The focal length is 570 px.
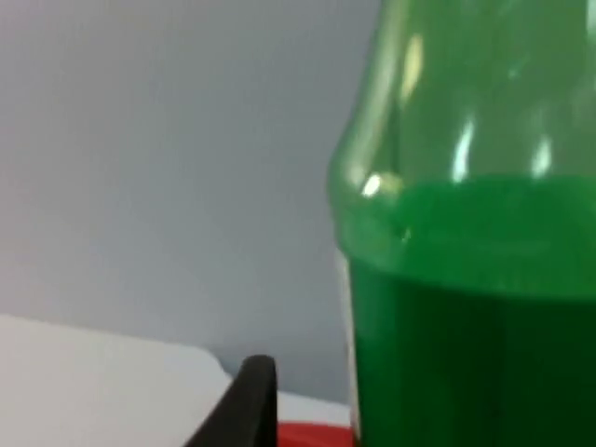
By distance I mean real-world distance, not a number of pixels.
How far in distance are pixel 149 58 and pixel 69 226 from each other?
141mm

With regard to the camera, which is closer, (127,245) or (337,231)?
(337,231)

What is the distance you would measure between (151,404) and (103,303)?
10.5 cm

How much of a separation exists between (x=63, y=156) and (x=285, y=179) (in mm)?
157

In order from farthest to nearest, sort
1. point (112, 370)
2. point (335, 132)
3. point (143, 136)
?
point (112, 370) → point (143, 136) → point (335, 132)

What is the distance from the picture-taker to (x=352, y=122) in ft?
0.897

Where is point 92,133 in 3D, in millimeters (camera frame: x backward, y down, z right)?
(-345, -64, -123)

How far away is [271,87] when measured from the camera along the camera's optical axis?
0.925ft

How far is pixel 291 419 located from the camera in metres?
0.299

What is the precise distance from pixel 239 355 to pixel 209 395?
0.040 meters

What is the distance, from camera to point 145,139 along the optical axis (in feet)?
1.078

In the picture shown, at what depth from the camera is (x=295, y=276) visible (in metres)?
0.320

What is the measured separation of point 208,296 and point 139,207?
70 millimetres

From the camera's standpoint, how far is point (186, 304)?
1.202 ft

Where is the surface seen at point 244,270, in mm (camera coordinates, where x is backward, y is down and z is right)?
(-335, 18, -31)

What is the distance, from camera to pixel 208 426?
8.5 centimetres

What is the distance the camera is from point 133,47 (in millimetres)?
308

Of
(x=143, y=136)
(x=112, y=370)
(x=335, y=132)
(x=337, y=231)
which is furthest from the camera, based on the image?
(x=112, y=370)

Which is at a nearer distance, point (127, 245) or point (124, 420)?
point (124, 420)

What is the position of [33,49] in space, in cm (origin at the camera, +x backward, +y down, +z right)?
(-33.9, -11.3, -15.6)

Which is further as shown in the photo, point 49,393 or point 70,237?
point 70,237

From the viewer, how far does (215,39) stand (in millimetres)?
285

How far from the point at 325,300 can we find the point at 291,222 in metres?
0.048
